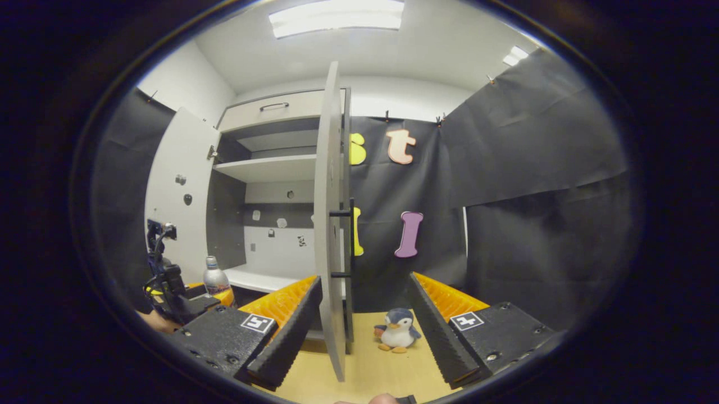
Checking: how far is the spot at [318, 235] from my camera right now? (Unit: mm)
Close to 224 millimetres.
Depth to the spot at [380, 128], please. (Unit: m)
Approximately 1.153 metres.
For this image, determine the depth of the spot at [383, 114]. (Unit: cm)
It's 120.0 centimetres away.
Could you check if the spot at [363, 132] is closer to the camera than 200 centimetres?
yep
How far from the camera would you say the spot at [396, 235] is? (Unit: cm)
It's roughly 104.5 centimetres from the lens.
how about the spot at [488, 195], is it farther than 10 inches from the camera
yep
